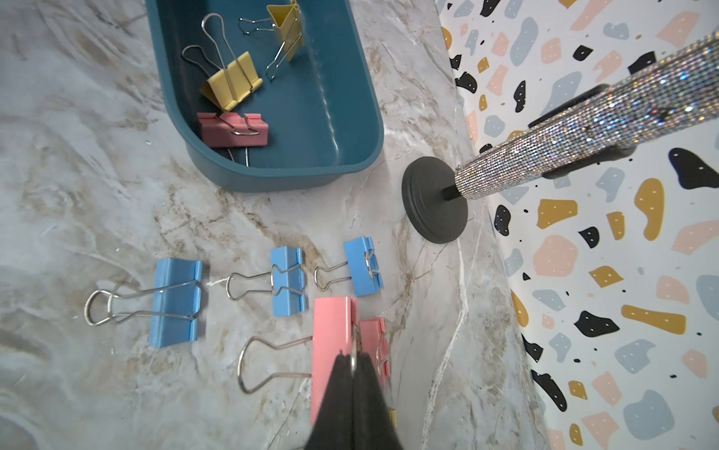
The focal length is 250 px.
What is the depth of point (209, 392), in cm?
17.5
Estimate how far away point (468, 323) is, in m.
0.327
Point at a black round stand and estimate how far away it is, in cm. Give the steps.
Position in the image: (435, 201)
Opposite edges: (416, 160), (451, 241)
Size in pixels = sqrt((451 - 416)^2 + (241 - 160)^2) = 88 px
Actual size ≈ 10.8 cm
Distance from the camera = focal length * actual size / size in pixels = 250 * 10.8 / 88 = 30.7 cm
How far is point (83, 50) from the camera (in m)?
0.183
